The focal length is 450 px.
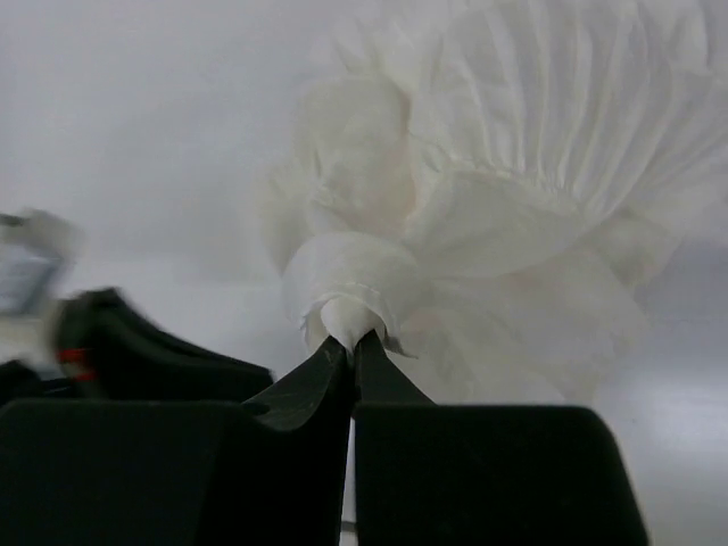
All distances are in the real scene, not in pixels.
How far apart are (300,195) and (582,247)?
247 millimetres

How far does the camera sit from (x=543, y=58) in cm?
33.4

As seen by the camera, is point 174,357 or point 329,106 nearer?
point 174,357

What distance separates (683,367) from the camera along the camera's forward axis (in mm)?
330

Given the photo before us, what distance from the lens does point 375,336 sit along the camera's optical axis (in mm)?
127

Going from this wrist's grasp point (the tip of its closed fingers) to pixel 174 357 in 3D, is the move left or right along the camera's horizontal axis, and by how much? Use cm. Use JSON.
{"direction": "left", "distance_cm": 11.3}

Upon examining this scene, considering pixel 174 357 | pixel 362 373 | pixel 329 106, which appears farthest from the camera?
pixel 329 106

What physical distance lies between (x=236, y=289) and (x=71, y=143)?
28.0 centimetres

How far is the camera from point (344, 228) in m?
0.394

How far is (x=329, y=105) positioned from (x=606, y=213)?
0.821 ft

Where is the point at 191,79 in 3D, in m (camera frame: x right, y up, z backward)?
(-0.187, 0.195, -0.452)

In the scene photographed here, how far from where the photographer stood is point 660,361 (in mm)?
335

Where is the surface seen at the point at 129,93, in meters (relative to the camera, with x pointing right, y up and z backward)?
(-0.268, 0.192, -0.482)

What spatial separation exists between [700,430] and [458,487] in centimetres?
39.8

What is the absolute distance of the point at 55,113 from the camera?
0.524 metres

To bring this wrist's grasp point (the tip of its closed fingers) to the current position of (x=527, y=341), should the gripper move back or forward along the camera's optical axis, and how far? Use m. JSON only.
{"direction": "forward", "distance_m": 0.201}

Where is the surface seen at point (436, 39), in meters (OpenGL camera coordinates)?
(0.051, 0.189, -0.363)

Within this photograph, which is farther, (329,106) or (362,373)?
(329,106)

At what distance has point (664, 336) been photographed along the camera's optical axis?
332 mm

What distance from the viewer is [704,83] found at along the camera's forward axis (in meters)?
0.306

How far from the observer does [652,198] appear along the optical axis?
325 millimetres

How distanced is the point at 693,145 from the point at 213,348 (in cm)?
46.6

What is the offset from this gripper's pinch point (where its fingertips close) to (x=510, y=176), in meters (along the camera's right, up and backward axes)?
(0.110, 0.090, -0.192)

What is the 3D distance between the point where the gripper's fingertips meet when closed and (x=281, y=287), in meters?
0.303

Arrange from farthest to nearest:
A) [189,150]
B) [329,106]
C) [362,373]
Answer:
[189,150]
[329,106]
[362,373]

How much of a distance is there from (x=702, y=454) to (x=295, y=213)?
1.261 ft
